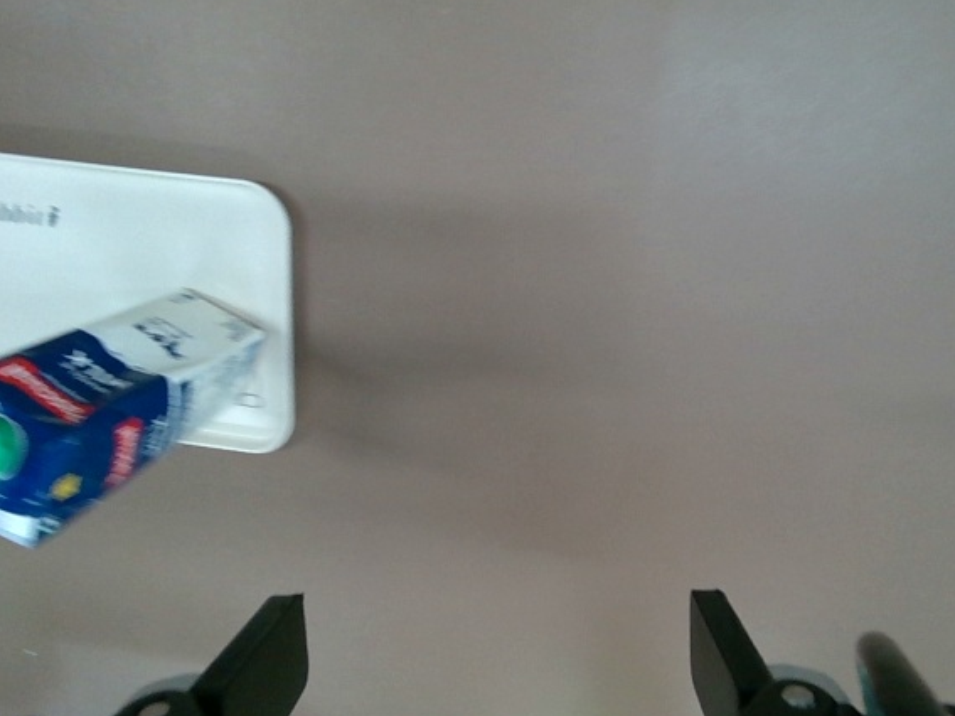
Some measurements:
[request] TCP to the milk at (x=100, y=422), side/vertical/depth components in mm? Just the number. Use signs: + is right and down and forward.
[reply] (-228, -7, +193)
